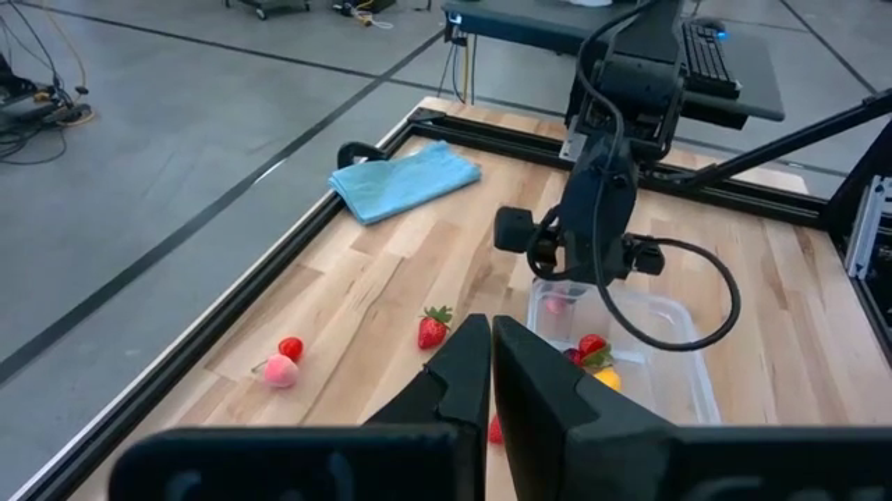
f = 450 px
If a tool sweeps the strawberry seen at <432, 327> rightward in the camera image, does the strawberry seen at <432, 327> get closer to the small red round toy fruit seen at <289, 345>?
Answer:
no
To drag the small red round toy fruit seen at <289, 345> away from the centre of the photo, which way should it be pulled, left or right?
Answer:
left
